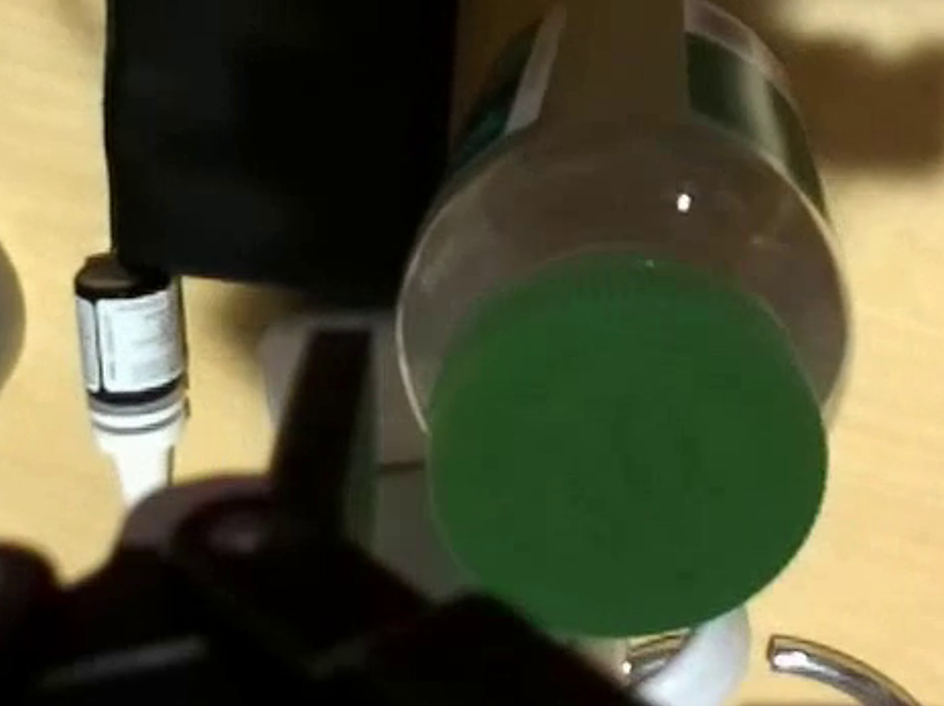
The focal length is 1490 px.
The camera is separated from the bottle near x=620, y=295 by 0.21 m.
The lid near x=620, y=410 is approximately 0.06 m in width.
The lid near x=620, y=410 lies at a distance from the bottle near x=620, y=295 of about 0.02 m.
